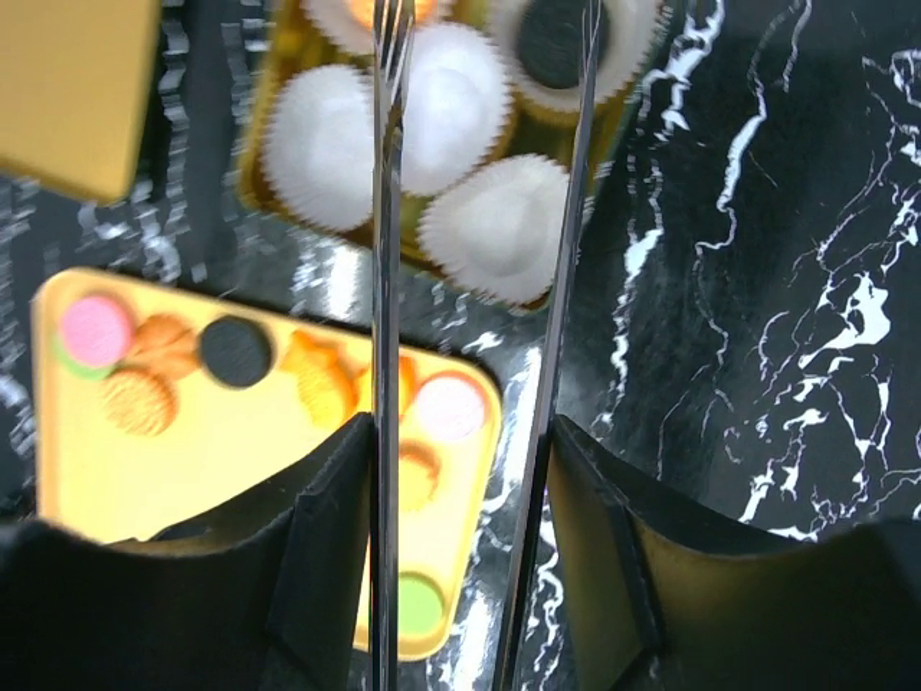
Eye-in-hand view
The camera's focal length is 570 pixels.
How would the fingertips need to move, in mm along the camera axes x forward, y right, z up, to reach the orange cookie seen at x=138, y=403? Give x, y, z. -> (217, -213, -15)
